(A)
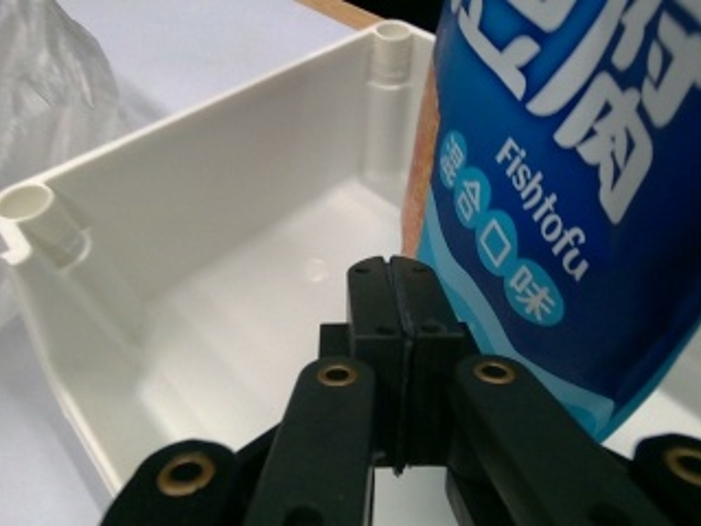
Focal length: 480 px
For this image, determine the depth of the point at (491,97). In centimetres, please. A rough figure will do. 11
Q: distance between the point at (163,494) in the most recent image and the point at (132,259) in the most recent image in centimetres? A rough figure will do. 16
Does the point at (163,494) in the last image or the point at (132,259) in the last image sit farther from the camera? point at (132,259) in the last image
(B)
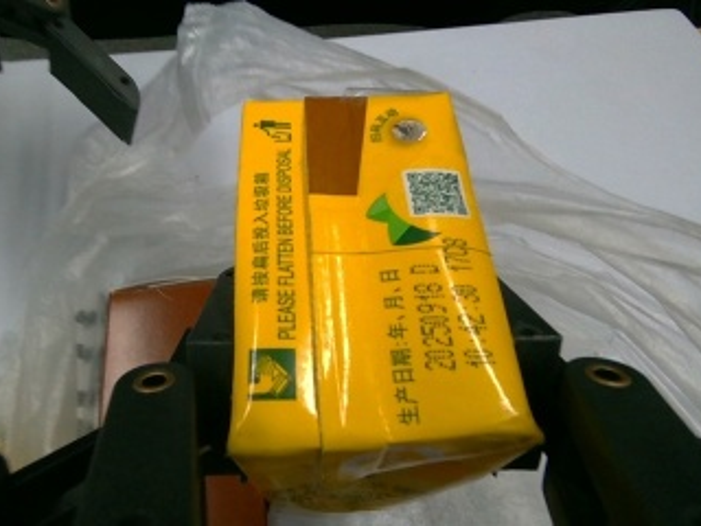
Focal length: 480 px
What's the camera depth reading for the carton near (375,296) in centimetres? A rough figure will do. 6
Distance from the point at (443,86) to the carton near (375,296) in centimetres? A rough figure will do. 27
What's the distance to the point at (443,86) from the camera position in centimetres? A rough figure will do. 30
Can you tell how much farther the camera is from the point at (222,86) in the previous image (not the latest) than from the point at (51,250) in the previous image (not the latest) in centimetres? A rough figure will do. 19
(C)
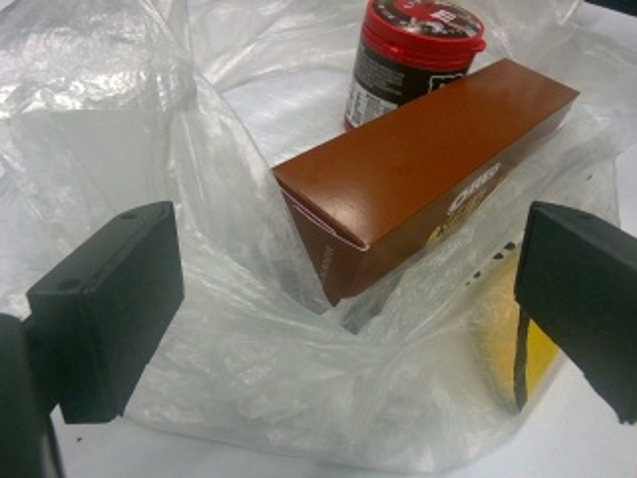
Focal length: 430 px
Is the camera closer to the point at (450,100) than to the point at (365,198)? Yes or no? no
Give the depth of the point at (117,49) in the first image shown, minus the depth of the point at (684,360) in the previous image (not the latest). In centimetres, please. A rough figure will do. 15
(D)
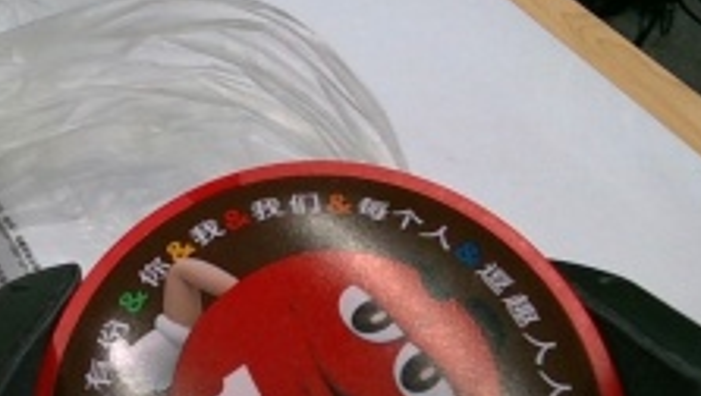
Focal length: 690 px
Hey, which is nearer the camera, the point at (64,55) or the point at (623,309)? point at (623,309)
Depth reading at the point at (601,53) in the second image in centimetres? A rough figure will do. 34
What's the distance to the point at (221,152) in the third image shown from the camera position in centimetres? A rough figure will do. 15
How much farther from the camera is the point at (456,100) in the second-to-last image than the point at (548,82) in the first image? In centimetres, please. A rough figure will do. 11
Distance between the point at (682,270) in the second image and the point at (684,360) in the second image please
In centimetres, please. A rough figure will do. 5
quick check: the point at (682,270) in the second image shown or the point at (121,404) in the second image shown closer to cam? point at (121,404) in the second image shown
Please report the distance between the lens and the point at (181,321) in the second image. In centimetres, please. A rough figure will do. 15
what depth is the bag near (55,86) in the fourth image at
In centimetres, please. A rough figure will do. 26
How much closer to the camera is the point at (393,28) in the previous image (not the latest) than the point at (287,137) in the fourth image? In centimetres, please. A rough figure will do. 4
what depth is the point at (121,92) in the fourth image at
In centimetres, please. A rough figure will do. 26
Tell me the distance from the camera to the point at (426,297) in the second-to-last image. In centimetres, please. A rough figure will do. 15
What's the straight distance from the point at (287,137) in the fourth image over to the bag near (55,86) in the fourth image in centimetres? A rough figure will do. 9
